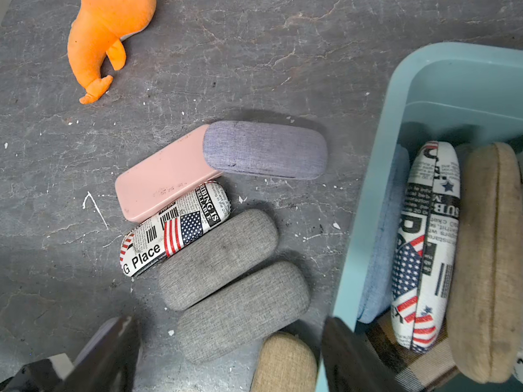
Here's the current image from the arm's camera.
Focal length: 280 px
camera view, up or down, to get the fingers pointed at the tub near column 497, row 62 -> Move up in the image.
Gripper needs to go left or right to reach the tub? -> Should be right.
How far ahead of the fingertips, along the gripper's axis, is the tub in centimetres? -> I'd say 14.0 cm.
